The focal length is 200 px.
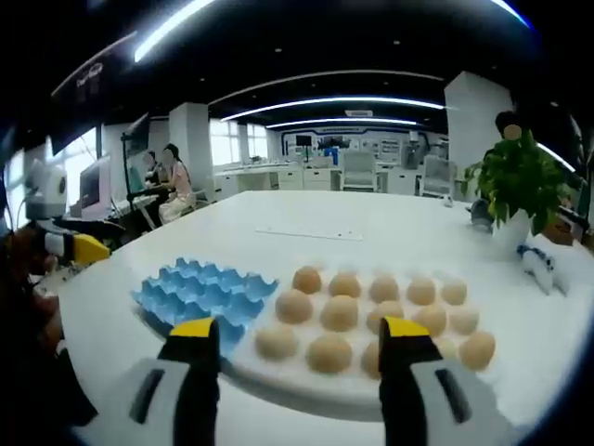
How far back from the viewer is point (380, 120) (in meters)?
5.078

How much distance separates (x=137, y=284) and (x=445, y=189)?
9.624ft

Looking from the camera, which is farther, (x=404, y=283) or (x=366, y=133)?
(x=366, y=133)

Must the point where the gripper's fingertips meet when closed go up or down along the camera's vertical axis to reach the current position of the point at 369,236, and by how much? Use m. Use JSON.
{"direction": "up", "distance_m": 0.039}

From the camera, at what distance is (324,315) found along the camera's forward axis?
0.195 m

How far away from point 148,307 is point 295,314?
0.219m

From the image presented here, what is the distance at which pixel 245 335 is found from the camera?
0.584ft

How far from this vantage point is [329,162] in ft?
8.604

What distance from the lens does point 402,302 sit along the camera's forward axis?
20.3 centimetres

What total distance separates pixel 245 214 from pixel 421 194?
236.9 cm

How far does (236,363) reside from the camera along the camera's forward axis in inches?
5.86

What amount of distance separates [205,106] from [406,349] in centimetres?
506.7

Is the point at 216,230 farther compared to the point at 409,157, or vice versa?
the point at 409,157

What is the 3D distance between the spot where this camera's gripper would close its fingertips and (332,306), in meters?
0.078

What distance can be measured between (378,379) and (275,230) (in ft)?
1.487

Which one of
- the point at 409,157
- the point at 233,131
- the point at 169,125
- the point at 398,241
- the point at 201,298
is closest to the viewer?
the point at 201,298

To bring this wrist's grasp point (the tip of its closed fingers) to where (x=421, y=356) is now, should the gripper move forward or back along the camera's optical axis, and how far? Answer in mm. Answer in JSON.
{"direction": "back", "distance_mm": 69}

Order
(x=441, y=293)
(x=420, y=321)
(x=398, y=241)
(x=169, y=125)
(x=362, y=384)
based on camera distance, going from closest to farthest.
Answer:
(x=362, y=384)
(x=420, y=321)
(x=441, y=293)
(x=398, y=241)
(x=169, y=125)

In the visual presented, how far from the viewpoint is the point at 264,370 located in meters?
0.143

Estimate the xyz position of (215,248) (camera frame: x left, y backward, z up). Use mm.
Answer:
(208, -453, -46)

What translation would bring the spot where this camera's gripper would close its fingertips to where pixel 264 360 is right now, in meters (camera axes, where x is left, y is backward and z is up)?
(0.045, -0.025, -0.068)

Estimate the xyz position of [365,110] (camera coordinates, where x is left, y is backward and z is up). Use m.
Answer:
(-2.086, -5.085, 3.802)

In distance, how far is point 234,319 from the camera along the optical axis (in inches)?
8.07

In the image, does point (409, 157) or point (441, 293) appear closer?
point (441, 293)

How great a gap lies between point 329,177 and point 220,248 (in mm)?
2277

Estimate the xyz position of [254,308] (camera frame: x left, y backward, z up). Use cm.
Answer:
(5.6, -22.8, -10.0)

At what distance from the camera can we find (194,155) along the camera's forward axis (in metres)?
3.567
